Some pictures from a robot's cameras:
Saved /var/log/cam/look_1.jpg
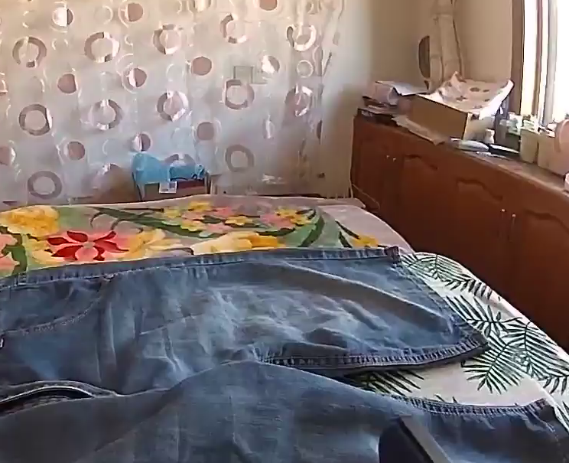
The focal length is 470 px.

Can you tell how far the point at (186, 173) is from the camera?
Approx. 2.06 meters

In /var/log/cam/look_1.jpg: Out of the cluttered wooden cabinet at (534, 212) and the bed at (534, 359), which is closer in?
The bed

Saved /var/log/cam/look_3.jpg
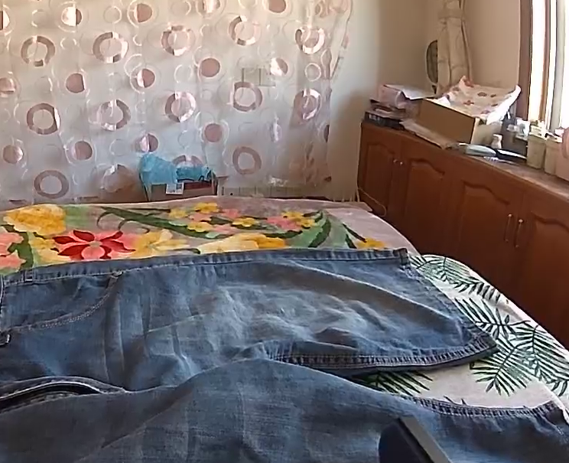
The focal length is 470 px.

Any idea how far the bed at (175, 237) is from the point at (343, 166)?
Approx. 1.33 meters

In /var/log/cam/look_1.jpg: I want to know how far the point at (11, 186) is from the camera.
Approx. 1.85 meters

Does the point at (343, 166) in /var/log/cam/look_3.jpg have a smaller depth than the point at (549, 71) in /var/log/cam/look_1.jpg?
No

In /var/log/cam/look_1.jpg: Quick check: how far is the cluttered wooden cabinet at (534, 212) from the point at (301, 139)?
Approx. 1.19 meters

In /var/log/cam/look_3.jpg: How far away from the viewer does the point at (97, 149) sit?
Approx. 1.95 meters

